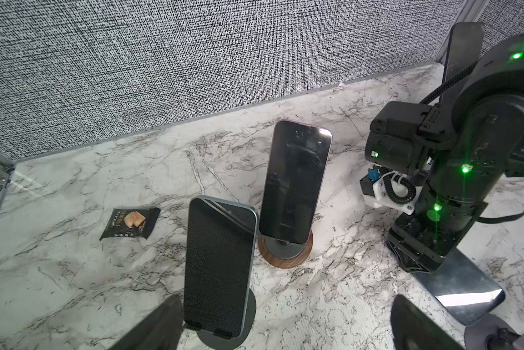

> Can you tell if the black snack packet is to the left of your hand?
yes
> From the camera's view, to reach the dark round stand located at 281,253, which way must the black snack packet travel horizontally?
right
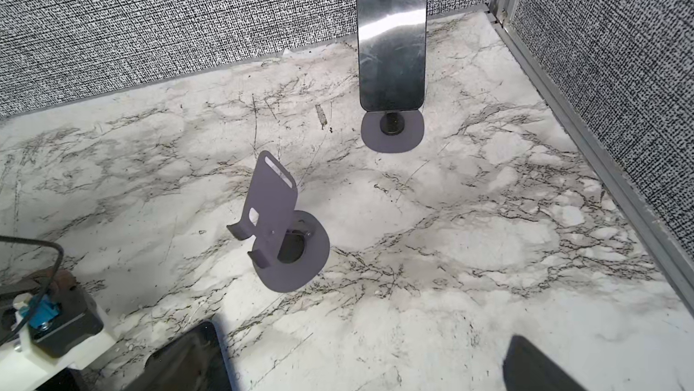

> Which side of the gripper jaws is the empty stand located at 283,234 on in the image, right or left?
left
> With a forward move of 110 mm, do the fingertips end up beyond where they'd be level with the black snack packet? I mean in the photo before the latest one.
no
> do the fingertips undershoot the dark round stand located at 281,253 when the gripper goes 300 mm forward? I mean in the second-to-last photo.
no
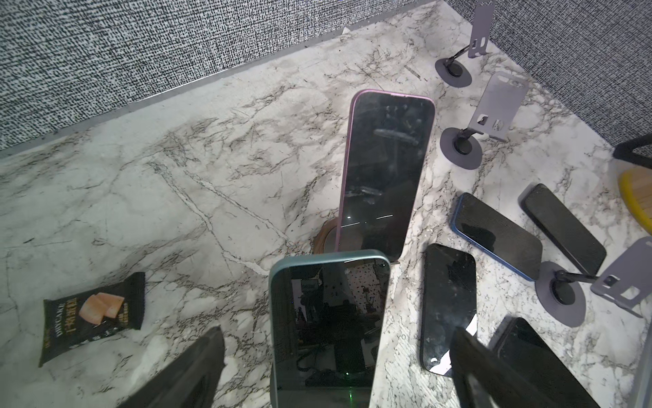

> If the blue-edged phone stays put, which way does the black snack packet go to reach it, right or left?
right
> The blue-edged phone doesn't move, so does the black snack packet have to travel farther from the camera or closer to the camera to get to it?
closer
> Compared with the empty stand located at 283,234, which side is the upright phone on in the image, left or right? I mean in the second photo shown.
right
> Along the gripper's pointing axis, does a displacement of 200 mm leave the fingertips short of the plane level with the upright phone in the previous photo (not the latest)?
yes
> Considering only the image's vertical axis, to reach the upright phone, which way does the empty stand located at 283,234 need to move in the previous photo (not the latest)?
up
